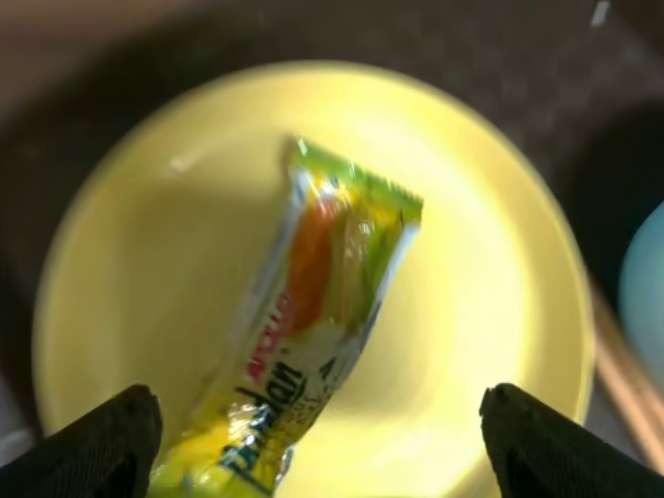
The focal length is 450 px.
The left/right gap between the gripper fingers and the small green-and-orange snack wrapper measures 1.2 centimeters to the right.
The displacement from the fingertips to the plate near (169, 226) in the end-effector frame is 5.8 centimeters to the left, 0.2 centimeters up and 9.3 centimeters forward.
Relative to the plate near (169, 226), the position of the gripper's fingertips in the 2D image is lower.
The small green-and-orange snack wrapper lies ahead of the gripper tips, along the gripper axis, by 8.2 centimeters.
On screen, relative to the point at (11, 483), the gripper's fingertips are higher.
